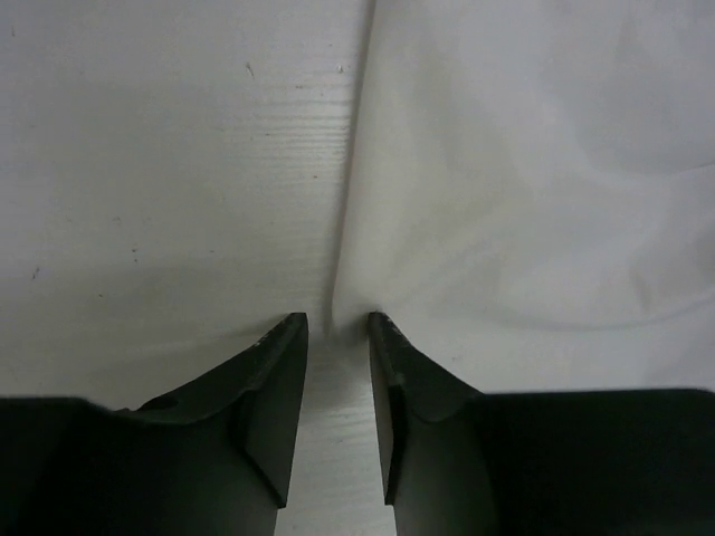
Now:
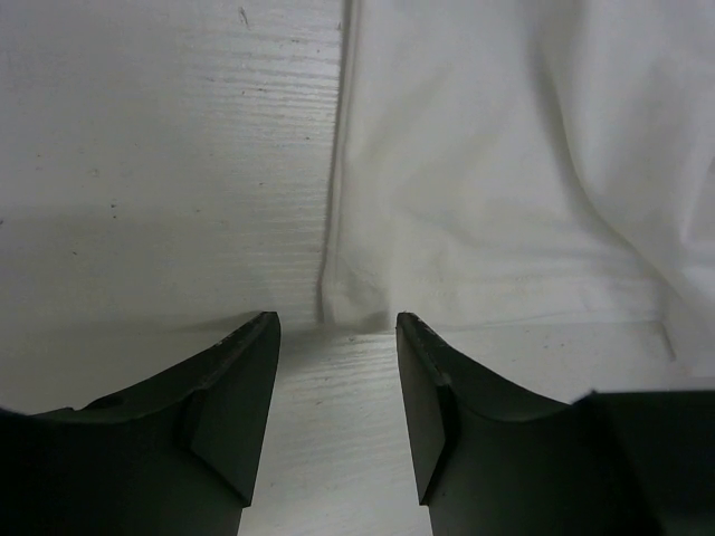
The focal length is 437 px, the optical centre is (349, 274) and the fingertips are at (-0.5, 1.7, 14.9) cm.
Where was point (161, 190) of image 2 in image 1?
[177, 234]
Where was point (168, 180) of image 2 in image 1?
[183, 225]
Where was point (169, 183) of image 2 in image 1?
[184, 228]
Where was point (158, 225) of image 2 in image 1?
[175, 266]
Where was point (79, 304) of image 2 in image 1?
[105, 341]
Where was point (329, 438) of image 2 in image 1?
[350, 480]
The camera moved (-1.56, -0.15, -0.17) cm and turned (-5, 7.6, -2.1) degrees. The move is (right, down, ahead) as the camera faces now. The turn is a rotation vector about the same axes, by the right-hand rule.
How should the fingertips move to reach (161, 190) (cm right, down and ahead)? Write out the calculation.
Same point in image 1: (177, 234)
Lens distortion: small
With the camera's turn undone = (177, 234) rotated by (5, -7.6, 2.1) degrees = (106, 183)
Parallax in x = 106 − 161 = -55 px
Pixels from centre = 106 − 349 = -243 px
Depth = (focal length × move right − pixels from centre × move ahead) / parallax = (437 × (-1.56) − (-243) × (-0.17)) / (-55) = (-681.72 − 41.31) / (-55) = -723.03 / (-55) = 13.1 cm
Right of the camera = (x − centre x) × depth / focal length = (161 − 349) × 13.1 / 437 = -5.6 cm
Down from the camera = (y − centre y) × depth / focal length = (190 − 274) × 13.1 / 437 = -2.5 cm
From the fingertips = (right, down, depth) − fingertips = (-5.6, -2.5, 13.1) − (-0.5, 1.7, 14.9) = (-5.1, -4.2, -1.8) cm
Between the fingers? no
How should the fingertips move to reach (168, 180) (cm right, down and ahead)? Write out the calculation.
Same point in image 1: (183, 225)
Lens distortion: small
With the camera's turn undone = (183, 225) rotated by (5, -7.6, 2.1) degrees = (112, 174)
Parallax in x = 112 − 168 = -56 px
Pixels from centre = 112 − 349 = -237 px
Depth = (focal length × move right − pixels from centre × move ahead) / parallax = (437 × (-1.56) − (-237) × (-0.17)) / (-56) = (-681.72 − 40.29) / (-56) = -722.01 / (-56) = 12.9 cm
Right of the camera = (x − centre x) × depth / focal length = (168 − 349) × 12.9 / 437 = -5.3 cm
Down from the camera = (y − centre y) × depth / focal length = (180 − 274) × 12.9 / 437 = -2.8 cm
From the fingertips = (right, down, depth) − fingertips = (-5.3, -2.8, 12.9) − (-0.5, 1.7, 14.9) = (-4.8, -4.5, -2.0) cm
Between the fingers? no
